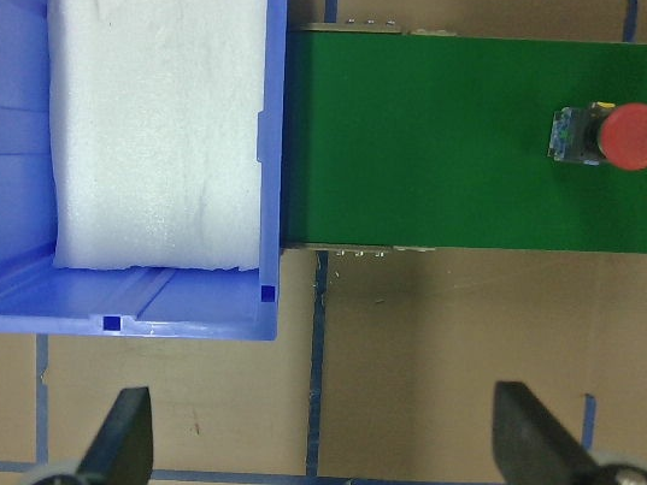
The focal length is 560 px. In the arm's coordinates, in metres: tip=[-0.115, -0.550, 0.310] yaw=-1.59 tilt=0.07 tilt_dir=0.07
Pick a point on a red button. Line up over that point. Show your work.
Red button: at (628, 130)
Where the gripper would land: (294, 247)
Gap right in the image ≈ 0.185 m
Gap up in the image ≈ 0.085 m
Image right, in the arm's axes = (cos(yaw), sin(yaw)) = (cos(-1.59), sin(-1.59)) = (-0.019, -1.000)
Image up, in the arm's axes = (-sin(yaw), cos(yaw)) = (1.000, -0.019)
Move = gap right × image right + gap up × image up = 0.185 × (-0.019, -1.000) + 0.085 × (1.000, -0.019) = (0.081, -0.187) m
New position = tip + move = (-0.115, -0.550) + (0.081, -0.187) = (-0.034, -0.737) m
Distance to move = √(0.081² + (-0.187)²) = 0.204 m
Lined up already (within 0.02 m)? 0.204 ≥ 0.02, so no
